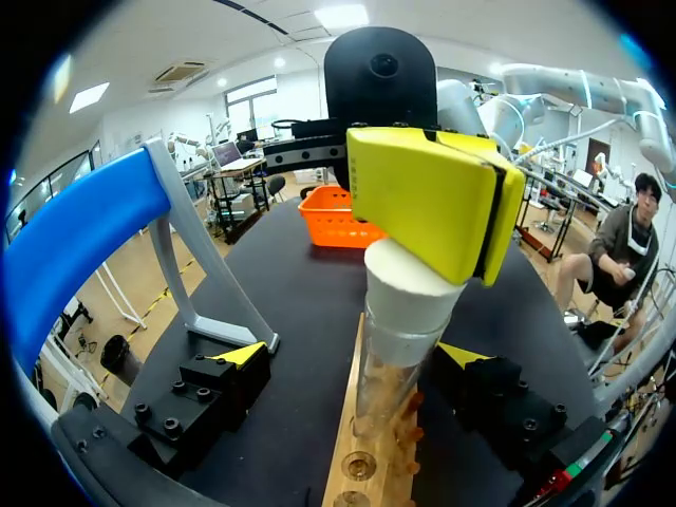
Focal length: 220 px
Prompt: Is it the case that pixel (244, 162) is closer to the camera than pixel (257, 101)?
A: No
B: Yes
Response: B: Yes

Prompt: Is pixel (188, 183) nearer to the point the photo was taken from than pixel (274, 317)?
A: No
B: Yes
Response: A: No

Prompt: From the camera, how far is pixel (273, 267)?
A: 40.9 centimeters
B: 178.2 centimeters
C: 85.3 centimeters
D: 372.0 centimeters
Response: A: 40.9 centimeters

